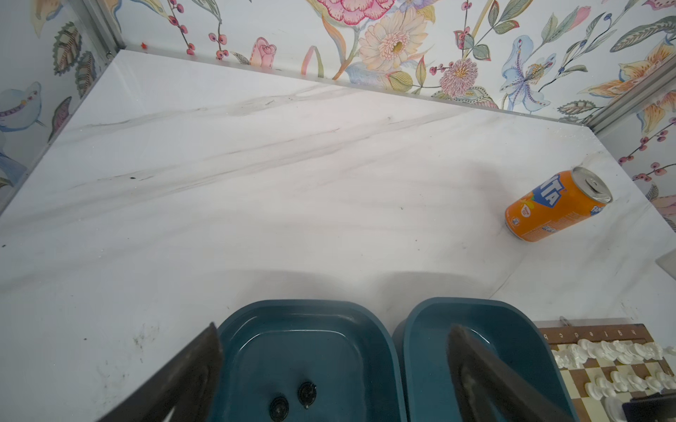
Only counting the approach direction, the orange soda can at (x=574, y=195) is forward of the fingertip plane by 0.218 meters.
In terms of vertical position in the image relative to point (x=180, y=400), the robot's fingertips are further up.
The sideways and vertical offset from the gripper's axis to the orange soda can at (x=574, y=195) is 0.318 meters to the right and 0.042 meters down.
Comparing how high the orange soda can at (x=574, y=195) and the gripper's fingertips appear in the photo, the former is higher.
